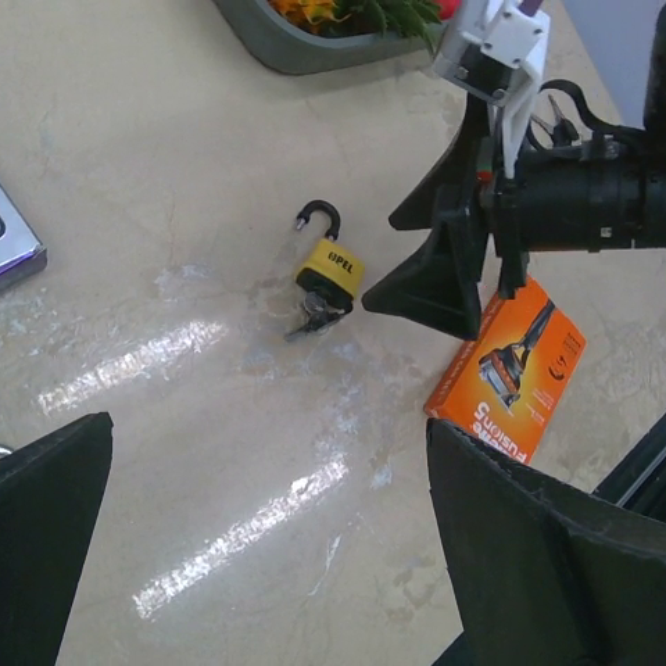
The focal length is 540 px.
Question: Give me the side offset to the orange razor box at pixel (501, 389), measured from the fingertips.
Answer: Approximately 186 mm to the right.

Question: Say whether the small brass padlock at pixel (332, 274) is left of the gripper. Yes or no?
Answer: no

Question: How far ahead of the fingertips is the orange razor box at pixel (501, 389), measured along the gripper's pointing direction?
Answer: Roughly 194 mm ahead of the tips.

